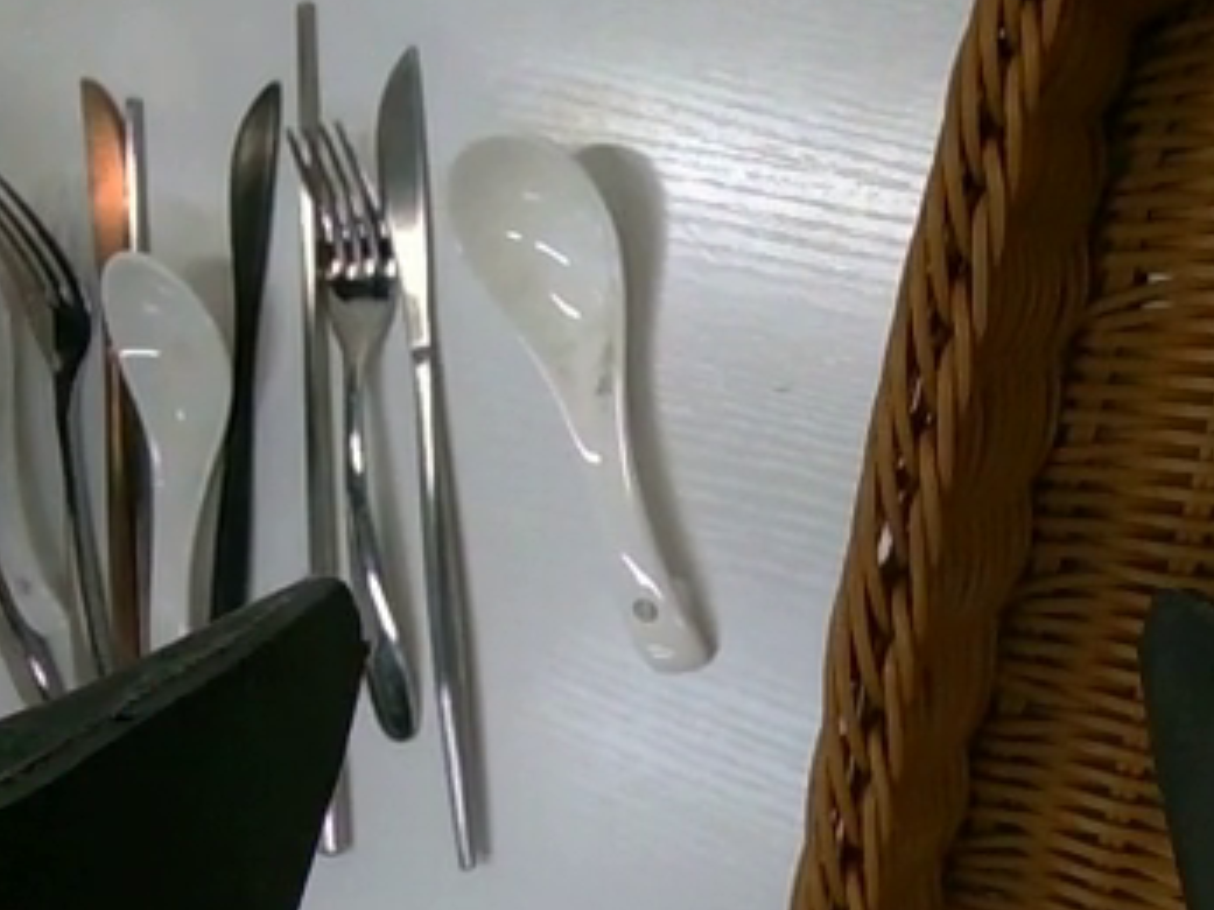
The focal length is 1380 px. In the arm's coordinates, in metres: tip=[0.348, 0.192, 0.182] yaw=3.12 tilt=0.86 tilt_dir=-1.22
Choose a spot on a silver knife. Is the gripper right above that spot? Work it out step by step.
Silver knife: at (404, 166)
Spot straight below the gripper: (1056, 472)
Gap right in the picture ≈ -0.172 m
Gap up in the picture ≈ 0.071 m
Picture right, in the arm's axes = (cos(yaw), sin(yaw)) = (cos(3.12), sin(3.12)) = (-1.000, 0.022)
Picture up, in the arm's axes = (-sin(yaw), cos(yaw)) = (-0.022, -1.000)
Move = gap right × picture right + gap up × picture up = -0.172 × (-1.000, 0.022) + 0.071 × (-0.022, -1.000) = (0.170, -0.075) m
Goal = tip + move = (0.348, 0.192) + (0.170, -0.075) = (0.518, 0.117) m
Length of the move = √(0.170² + (-0.075)²) = 0.186 m
Lined up (within 0.02 m)? 0.186 ≥ 0.02, so no
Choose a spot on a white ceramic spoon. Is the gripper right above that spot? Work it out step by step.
White ceramic spoon: at (173, 351)
Spot straight below the gripper: (1056, 472)
Gap right in the picture ≈ -0.240 m
Gap up in the picture ≈ 0.024 m
Picture right, in the arm's axes = (cos(yaw), sin(yaw)) = (cos(3.12), sin(3.12)) = (-1.000, 0.022)
Picture up, in the arm's axes = (-sin(yaw), cos(yaw)) = (-0.022, -1.000)
Move = gap right × picture right + gap up × picture up = -0.240 × (-1.000, 0.022) + 0.024 × (-0.022, -1.000) = (0.239, -0.029) m
Goal = tip + move = (0.348, 0.192) + (0.239, -0.029) = (0.587, 0.163) m
Length of the move = √(0.239² + (-0.029)²) = 0.241 m
Lined up (within 0.02 m)? 0.241 ≥ 0.02, so no
